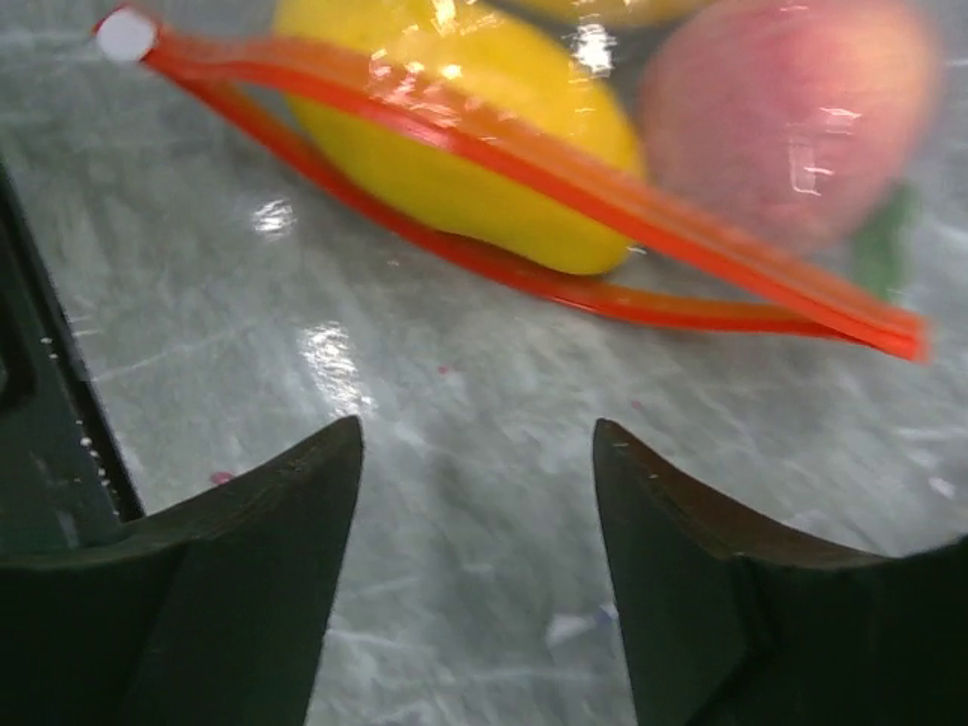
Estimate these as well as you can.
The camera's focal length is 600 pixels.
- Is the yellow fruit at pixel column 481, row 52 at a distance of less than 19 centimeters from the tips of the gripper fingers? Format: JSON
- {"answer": true}
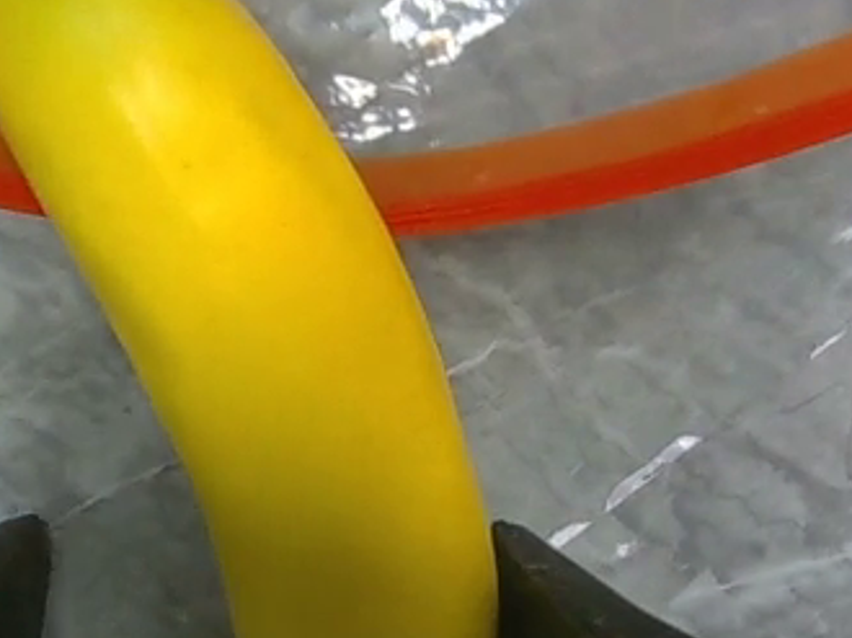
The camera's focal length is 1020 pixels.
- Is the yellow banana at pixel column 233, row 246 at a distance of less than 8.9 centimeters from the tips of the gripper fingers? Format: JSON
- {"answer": true}
